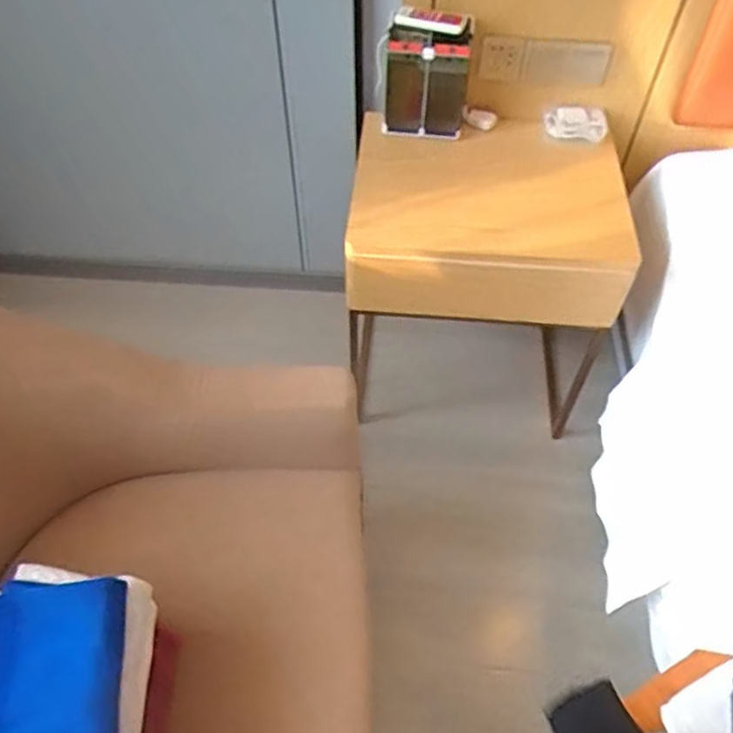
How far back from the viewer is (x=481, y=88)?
1385 mm

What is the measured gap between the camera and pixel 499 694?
1.347 metres

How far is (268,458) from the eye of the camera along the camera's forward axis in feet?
3.681

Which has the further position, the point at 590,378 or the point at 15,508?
the point at 590,378

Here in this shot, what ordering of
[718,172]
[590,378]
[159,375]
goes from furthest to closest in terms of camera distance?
[590,378], [718,172], [159,375]

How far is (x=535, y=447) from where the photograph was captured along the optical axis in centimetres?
165.4

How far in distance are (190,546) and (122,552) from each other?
0.100 metres

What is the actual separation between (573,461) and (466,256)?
0.659 m

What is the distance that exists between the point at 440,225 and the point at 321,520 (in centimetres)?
58.5

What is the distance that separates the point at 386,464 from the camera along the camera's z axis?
1.666 meters

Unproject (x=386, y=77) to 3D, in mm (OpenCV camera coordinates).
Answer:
(41, -603, 1374)

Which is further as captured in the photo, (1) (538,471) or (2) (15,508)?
(1) (538,471)

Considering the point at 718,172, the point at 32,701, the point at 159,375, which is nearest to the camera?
the point at 32,701

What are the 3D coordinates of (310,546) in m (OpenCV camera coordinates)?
(-0.086, 0.279, 1.024)

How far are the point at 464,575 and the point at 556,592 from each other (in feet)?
0.678

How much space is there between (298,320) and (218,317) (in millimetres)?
221

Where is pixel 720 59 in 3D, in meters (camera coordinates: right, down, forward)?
(0.684, -0.595, 1.270)

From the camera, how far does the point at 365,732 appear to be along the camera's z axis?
0.923m

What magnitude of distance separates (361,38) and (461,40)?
1.002 feet

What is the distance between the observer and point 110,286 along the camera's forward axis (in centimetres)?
197.9

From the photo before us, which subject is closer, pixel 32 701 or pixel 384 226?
pixel 32 701

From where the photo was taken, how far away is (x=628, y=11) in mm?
1252

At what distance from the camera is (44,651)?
775mm
